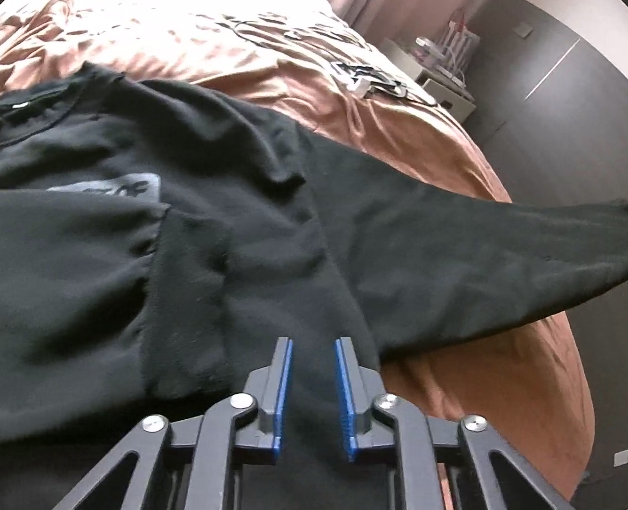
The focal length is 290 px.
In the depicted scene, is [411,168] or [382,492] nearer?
[382,492]

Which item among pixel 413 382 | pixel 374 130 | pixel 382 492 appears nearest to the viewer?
pixel 382 492

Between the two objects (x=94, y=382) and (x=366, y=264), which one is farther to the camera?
(x=366, y=264)

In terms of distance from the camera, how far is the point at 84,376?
0.100 metres

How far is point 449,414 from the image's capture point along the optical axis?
17.8 centimetres

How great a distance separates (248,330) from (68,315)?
106 mm

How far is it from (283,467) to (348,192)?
21.7cm

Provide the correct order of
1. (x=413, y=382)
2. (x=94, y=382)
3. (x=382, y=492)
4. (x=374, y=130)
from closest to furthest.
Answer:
(x=94, y=382) → (x=382, y=492) → (x=413, y=382) → (x=374, y=130)

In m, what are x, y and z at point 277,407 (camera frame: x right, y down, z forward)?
(-0.010, 0.043, 0.074)

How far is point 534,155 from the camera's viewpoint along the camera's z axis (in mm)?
957

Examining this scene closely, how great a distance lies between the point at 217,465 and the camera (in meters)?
0.049

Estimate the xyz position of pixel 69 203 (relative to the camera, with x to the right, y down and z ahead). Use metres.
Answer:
(-0.164, -0.037, 0.141)

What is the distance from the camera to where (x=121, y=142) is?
0.611 feet

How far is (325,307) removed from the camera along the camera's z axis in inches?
7.17

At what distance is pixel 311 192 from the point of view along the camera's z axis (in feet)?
0.769

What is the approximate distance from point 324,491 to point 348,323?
0.106 metres

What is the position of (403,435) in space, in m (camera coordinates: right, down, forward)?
(0.023, 0.046, 0.061)

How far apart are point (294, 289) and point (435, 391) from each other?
129 millimetres

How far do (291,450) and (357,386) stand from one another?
75 mm

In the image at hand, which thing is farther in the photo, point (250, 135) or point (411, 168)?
point (411, 168)

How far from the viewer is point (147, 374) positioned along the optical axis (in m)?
0.109

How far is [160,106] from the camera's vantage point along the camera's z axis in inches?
7.97

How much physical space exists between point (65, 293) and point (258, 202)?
14.9 centimetres
